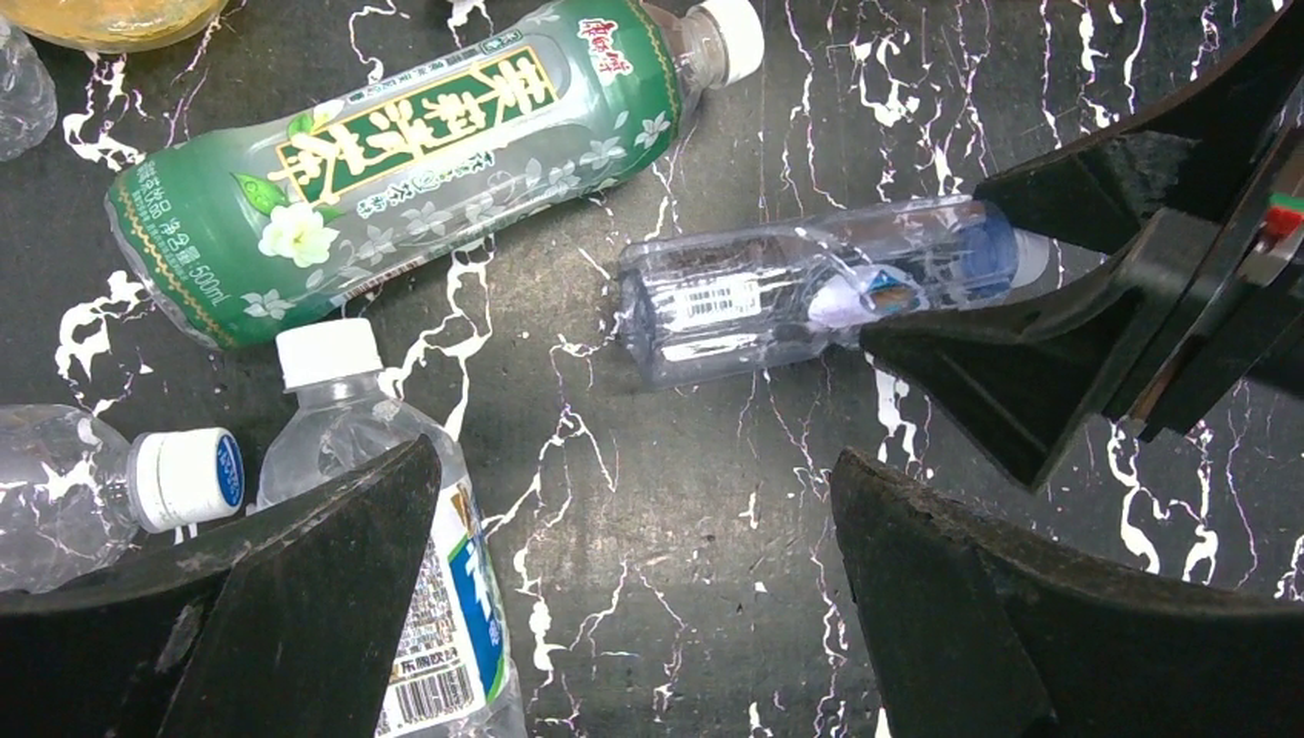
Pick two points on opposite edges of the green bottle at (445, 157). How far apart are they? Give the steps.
True size ~ 21.9 cm
Endpoints: (138, 274), (761, 37)
Size in pixels = sqrt((761 - 138)**2 + (274 - 37)**2) = 667 px
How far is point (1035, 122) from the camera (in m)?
0.325
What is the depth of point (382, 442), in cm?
21.4
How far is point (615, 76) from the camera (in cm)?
21.1
